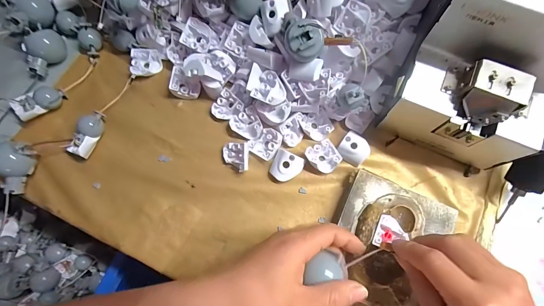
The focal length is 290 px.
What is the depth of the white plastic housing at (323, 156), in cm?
30.8
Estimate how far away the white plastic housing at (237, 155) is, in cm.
30.5
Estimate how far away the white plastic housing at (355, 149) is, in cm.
31.0
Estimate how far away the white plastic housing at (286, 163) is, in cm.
30.3
